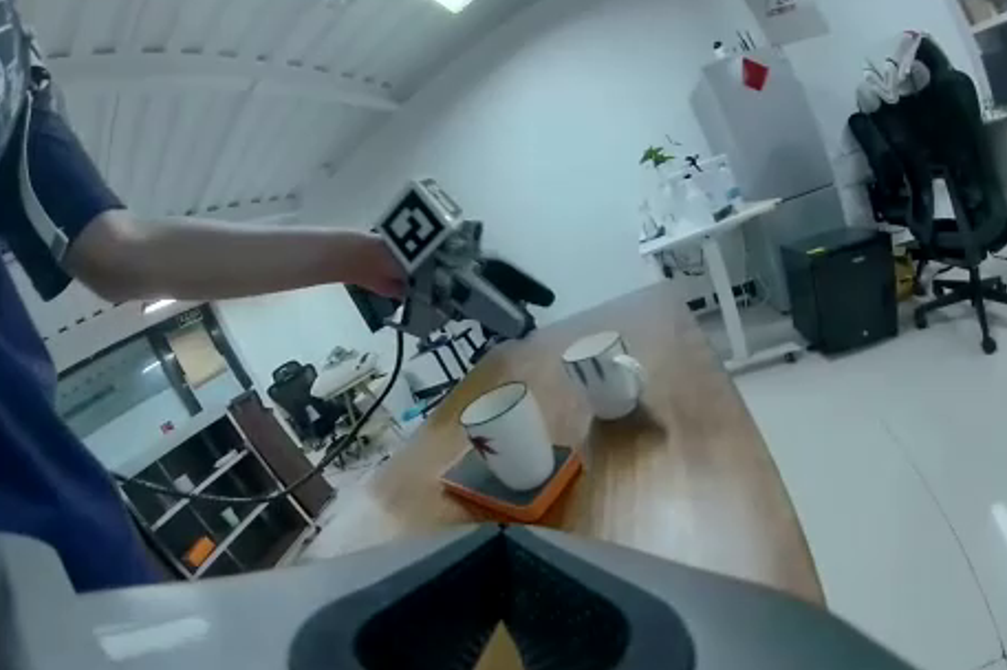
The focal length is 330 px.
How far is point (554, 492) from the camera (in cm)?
30.8
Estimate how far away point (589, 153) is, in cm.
218.9
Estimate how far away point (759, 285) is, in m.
1.95
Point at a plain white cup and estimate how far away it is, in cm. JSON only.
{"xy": [602, 369], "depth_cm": 35.0}
